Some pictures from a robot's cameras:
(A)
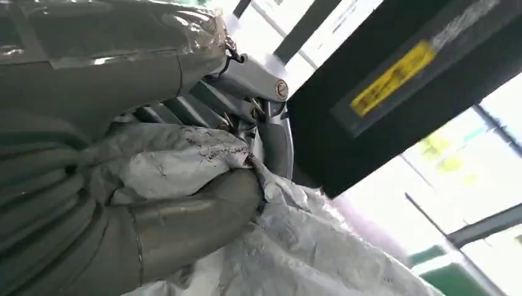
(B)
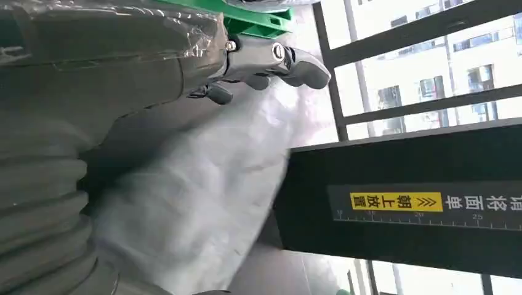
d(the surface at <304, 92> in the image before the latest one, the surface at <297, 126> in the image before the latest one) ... 4.4 cm
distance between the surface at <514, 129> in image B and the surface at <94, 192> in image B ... 33.7 cm
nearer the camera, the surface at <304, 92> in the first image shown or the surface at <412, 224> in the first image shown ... the surface at <304, 92> in the first image shown
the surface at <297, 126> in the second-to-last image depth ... 34.2 cm
